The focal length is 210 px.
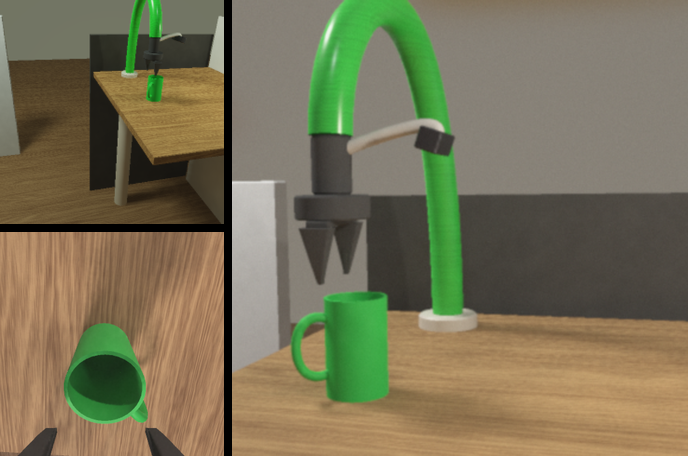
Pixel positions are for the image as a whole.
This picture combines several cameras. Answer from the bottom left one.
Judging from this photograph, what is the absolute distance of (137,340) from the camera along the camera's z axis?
26.1cm

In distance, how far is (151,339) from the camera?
0.261 m

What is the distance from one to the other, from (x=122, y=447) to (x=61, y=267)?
0.265m

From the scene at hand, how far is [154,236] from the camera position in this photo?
227mm

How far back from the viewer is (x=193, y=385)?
28.3 centimetres

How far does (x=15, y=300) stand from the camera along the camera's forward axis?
0.240m

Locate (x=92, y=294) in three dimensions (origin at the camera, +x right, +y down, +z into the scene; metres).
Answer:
(-0.023, -0.057, 0.242)

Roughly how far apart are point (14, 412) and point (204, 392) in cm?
26.6

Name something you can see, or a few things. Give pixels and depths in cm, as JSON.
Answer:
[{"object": "mug", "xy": [105, 378], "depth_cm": 24.9}]

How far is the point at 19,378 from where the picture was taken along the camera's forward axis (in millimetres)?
269

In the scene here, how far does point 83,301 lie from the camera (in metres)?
0.244

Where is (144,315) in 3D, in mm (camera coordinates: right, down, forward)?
(38, -34, 252)

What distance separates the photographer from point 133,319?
0.253m
